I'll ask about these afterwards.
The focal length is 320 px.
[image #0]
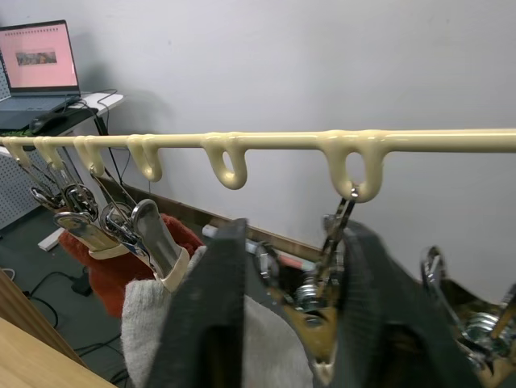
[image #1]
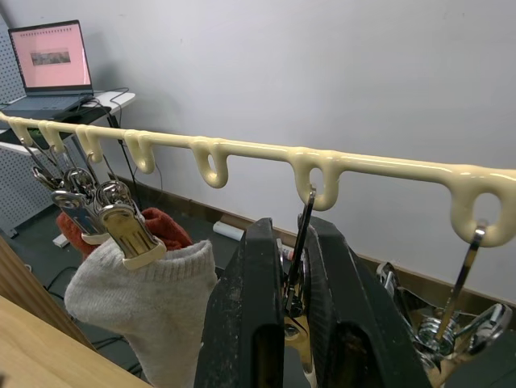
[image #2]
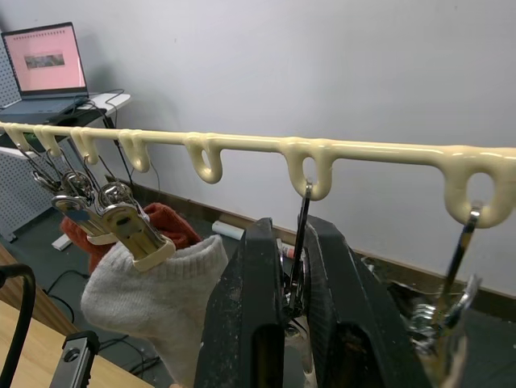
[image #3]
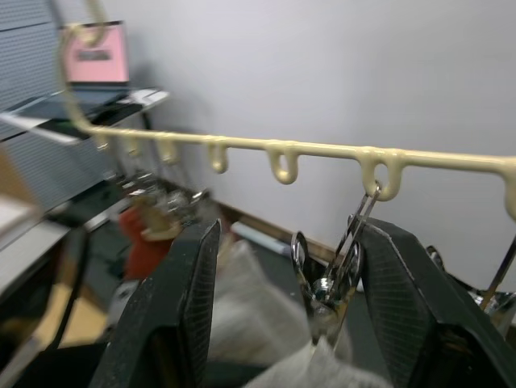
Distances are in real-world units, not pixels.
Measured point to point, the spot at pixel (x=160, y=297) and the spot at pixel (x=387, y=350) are 0.055 metres apart.
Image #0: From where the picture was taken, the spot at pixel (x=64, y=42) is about 1.039 metres away.
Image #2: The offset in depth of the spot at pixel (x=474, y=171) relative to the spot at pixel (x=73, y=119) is -0.869 metres.
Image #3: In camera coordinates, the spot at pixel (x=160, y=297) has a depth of 0.064 metres.
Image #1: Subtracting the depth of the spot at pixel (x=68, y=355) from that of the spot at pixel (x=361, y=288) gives -0.247 metres.
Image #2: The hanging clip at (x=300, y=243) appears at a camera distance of 0.093 metres.
